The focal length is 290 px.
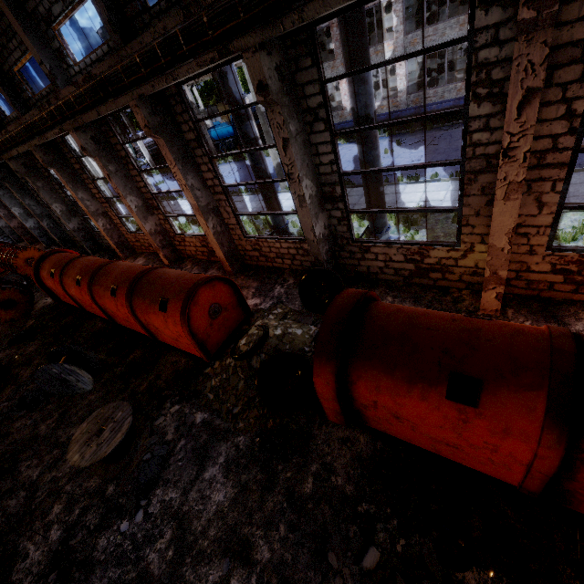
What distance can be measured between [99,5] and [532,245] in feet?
38.9

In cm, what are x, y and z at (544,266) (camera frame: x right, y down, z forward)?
(564, -56, 652)

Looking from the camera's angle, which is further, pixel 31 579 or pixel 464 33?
pixel 464 33

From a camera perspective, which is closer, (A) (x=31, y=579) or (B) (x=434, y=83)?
(A) (x=31, y=579)

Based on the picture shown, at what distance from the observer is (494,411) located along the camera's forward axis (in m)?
3.94

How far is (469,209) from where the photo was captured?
653cm

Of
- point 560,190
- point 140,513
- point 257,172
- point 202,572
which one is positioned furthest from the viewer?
point 257,172

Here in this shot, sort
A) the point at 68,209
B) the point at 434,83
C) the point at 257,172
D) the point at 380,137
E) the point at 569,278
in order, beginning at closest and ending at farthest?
1. the point at 569,278
2. the point at 257,172
3. the point at 68,209
4. the point at 380,137
5. the point at 434,83

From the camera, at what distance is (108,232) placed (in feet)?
53.3

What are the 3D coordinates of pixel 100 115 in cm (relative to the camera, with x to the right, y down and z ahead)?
(-612, -565, 934)

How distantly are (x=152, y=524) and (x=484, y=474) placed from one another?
243 inches

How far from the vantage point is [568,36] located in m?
4.29

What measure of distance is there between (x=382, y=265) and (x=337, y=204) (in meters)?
2.30

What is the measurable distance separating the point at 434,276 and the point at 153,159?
156ft

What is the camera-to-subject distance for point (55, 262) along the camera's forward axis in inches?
540

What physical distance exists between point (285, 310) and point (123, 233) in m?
12.6

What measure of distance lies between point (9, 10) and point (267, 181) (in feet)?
31.3

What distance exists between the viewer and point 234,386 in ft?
25.0

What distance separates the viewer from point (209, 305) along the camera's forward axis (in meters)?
8.43

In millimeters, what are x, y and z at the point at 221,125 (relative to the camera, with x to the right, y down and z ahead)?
(-8916, -20995, 36812)

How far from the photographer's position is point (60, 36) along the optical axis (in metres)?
9.52

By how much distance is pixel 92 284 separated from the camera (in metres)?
11.0
